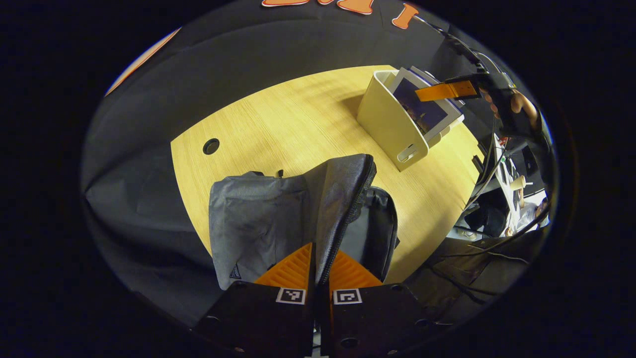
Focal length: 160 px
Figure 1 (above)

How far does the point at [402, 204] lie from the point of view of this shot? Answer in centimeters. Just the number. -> 37
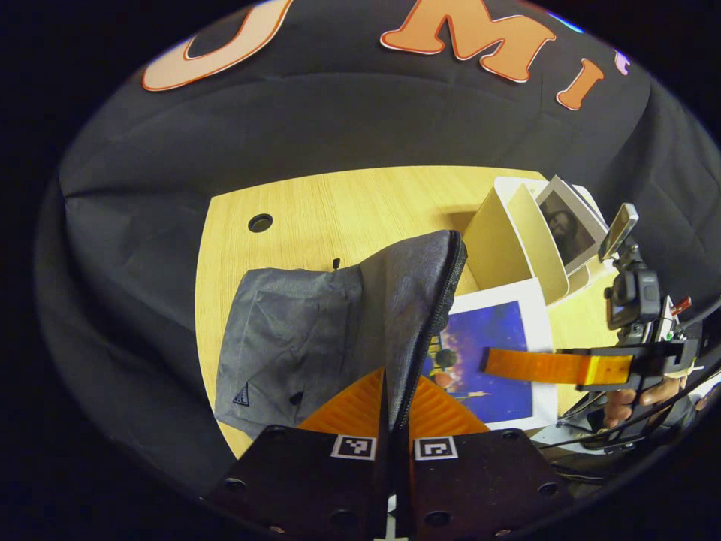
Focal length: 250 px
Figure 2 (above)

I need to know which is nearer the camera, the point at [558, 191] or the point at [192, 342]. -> point at [558, 191]
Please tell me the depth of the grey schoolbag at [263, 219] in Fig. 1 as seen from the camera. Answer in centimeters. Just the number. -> 30
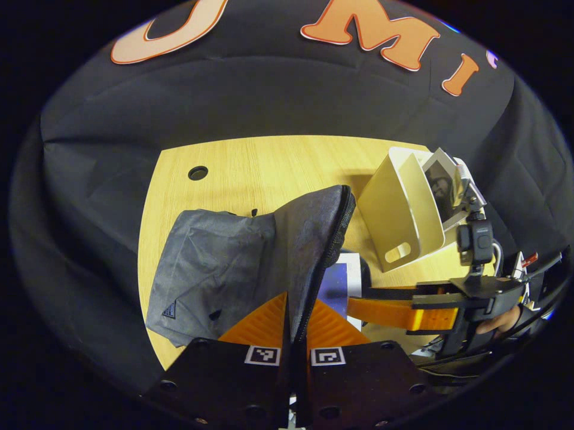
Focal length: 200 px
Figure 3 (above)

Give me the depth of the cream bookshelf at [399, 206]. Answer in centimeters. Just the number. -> 33
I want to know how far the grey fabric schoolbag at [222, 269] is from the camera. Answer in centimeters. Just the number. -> 32
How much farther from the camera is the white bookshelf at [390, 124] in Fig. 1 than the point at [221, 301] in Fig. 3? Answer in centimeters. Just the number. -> 5
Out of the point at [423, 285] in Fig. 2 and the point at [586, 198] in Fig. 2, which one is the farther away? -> point at [586, 198] in Fig. 2
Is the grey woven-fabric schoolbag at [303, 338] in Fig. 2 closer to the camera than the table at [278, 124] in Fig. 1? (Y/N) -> Y.
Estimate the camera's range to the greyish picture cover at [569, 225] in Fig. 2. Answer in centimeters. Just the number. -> 29
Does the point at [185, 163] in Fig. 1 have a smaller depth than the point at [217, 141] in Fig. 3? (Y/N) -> Y.
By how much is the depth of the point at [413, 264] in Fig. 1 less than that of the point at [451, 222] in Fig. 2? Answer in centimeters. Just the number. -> 20
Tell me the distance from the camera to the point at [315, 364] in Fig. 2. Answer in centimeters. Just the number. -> 32
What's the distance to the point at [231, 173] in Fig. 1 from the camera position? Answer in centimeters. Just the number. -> 36
